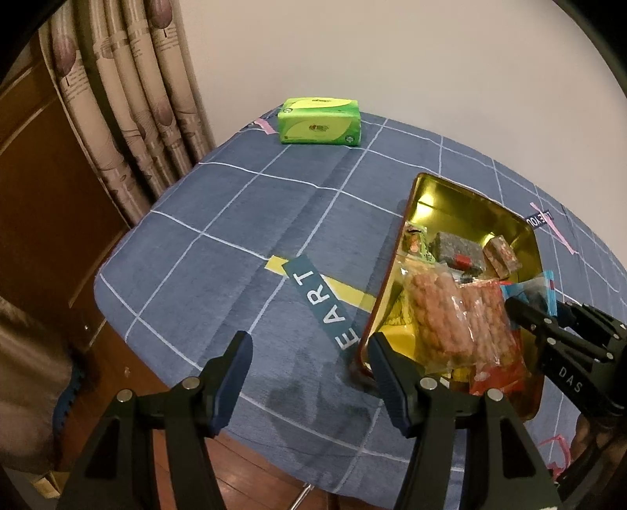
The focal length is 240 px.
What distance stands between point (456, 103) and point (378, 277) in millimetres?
428

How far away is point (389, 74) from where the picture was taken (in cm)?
35.5

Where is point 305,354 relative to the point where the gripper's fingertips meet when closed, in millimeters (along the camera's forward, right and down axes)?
(62, -3, 35)

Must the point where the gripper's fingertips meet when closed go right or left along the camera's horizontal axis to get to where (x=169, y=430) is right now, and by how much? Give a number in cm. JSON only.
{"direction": "left", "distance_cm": 3.9}

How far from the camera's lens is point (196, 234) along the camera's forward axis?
270 mm

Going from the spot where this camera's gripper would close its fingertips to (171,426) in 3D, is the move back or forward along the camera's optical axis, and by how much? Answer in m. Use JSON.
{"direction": "back", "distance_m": 0.080}

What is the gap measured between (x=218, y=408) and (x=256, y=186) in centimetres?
29.6

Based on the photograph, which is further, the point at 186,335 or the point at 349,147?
the point at 349,147

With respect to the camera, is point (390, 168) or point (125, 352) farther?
point (125, 352)

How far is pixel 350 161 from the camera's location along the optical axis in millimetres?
336

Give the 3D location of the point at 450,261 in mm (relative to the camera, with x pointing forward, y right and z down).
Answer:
(211, 141, -9)

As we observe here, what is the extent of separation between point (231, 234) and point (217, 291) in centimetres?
7.3

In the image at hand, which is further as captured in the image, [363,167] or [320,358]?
[363,167]

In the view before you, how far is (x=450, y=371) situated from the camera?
0.163 meters

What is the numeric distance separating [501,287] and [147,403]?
0.819ft

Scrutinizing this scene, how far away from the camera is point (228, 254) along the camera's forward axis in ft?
0.824

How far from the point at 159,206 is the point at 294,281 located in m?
0.249

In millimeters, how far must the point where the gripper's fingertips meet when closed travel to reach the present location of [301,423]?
91

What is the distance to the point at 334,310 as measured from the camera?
0.214m

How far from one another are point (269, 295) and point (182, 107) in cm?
74.2

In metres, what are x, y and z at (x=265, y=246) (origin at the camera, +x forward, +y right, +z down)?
(0.254, -0.046, -0.025)

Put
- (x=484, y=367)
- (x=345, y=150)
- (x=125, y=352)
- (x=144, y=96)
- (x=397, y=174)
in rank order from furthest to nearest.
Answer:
(x=125, y=352) > (x=144, y=96) > (x=345, y=150) > (x=397, y=174) > (x=484, y=367)

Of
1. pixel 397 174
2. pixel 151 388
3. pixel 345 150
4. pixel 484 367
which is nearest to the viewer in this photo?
pixel 484 367

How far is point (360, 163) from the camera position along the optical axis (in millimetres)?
332

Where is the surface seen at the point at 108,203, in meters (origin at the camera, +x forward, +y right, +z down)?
(0.519, -0.605, -0.203)

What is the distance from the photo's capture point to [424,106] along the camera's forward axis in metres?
0.375

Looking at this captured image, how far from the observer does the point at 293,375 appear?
18.3cm
